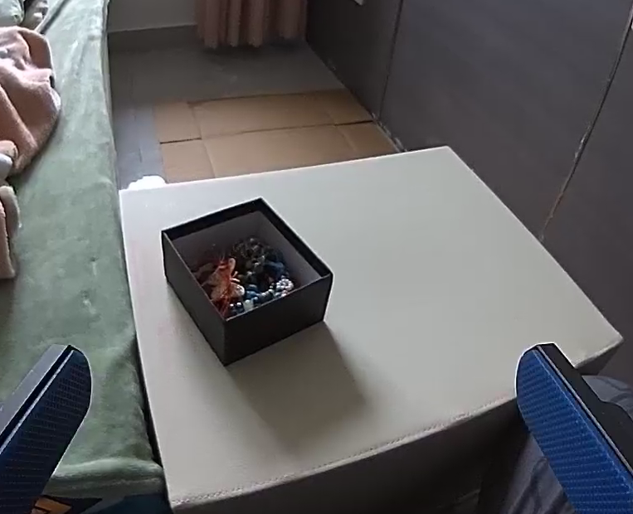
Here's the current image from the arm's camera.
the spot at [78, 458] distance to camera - 0.319 m
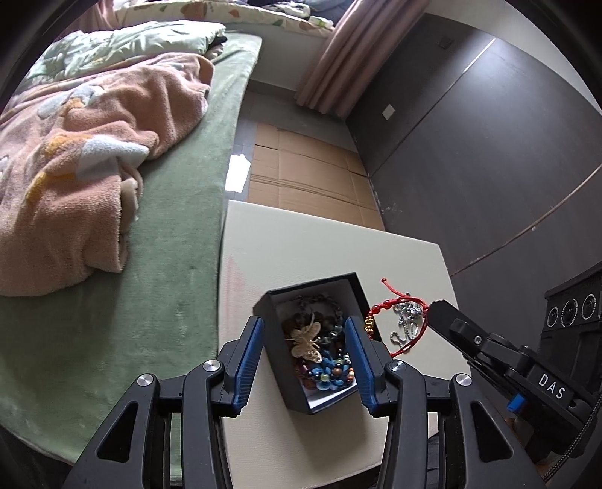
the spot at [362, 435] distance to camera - 0.214 m
